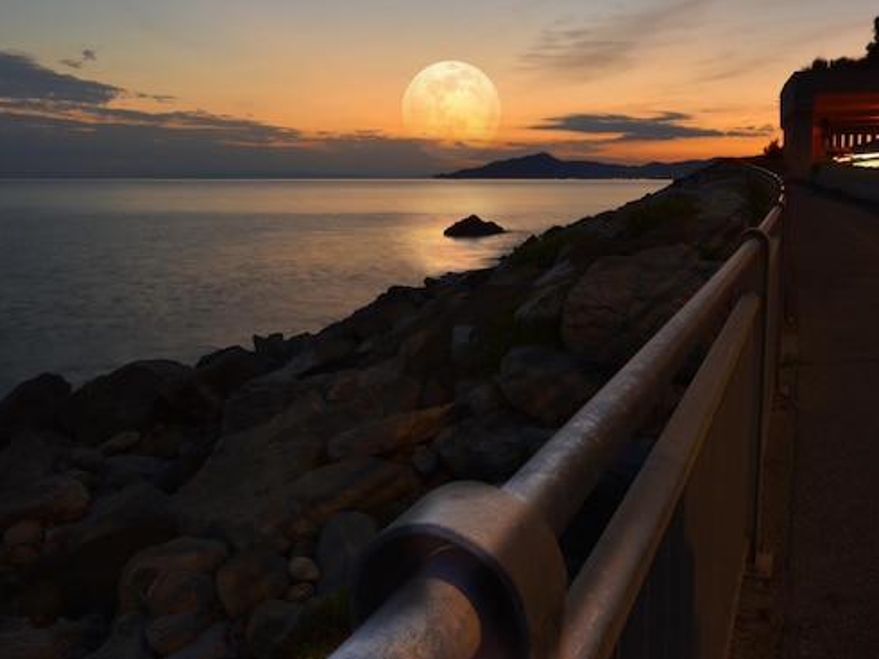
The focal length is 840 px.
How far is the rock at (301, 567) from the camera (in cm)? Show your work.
Edge pixels: (287, 569), (319, 569)
True span: about 28.5 cm
Span in pixels = 319 - 287 = 32 px
Distance = focal length * true span / span in pixels = 840 * 28.5 / 32 = 748.1 cm
